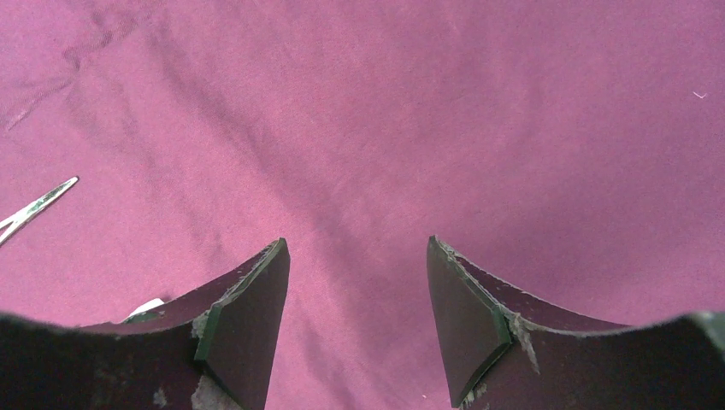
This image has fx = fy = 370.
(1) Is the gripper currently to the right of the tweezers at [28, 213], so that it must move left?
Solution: Yep.
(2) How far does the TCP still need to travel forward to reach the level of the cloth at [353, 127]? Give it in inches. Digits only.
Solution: 3.0
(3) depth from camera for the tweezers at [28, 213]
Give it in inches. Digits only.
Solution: 8.4
